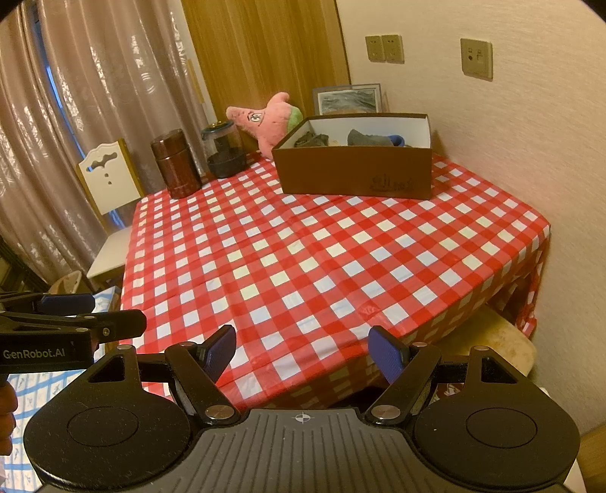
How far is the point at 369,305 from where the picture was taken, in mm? Around 387 mm.
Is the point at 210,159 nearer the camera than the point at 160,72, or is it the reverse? The point at 210,159, I think.
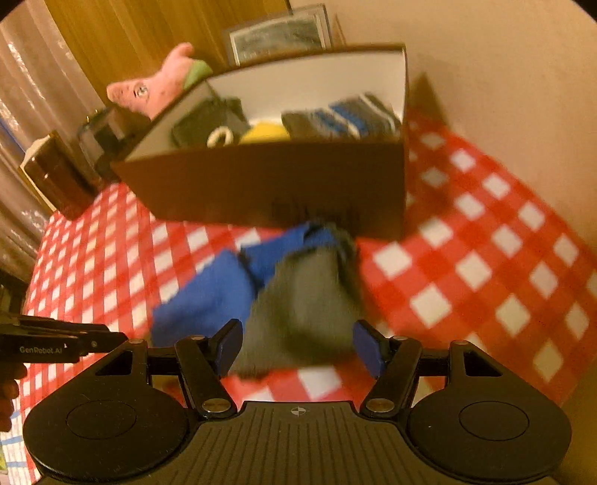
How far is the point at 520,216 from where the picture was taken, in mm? Around 223 mm.
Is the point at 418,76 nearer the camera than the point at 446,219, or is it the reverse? The point at 446,219, I think.
